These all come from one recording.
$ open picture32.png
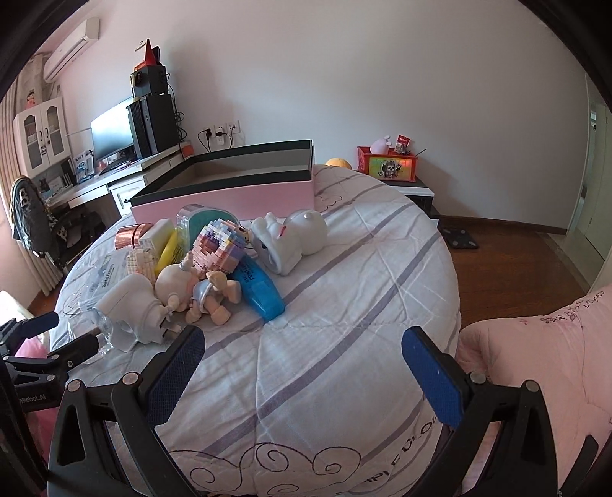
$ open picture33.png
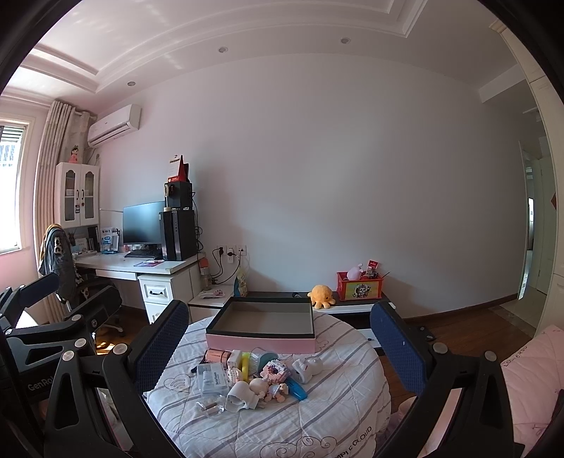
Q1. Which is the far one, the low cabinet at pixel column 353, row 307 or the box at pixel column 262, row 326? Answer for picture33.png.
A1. the low cabinet

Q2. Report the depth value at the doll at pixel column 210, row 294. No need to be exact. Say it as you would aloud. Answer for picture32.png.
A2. seventeen centimetres

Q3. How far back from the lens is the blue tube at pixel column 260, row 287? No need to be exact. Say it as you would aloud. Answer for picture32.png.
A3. eighteen centimetres

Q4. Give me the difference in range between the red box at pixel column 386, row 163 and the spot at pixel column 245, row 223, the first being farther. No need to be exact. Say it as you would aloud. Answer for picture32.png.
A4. eighty-eight centimetres

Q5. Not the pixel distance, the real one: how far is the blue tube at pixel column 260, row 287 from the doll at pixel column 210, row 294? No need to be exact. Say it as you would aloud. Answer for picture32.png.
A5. four centimetres

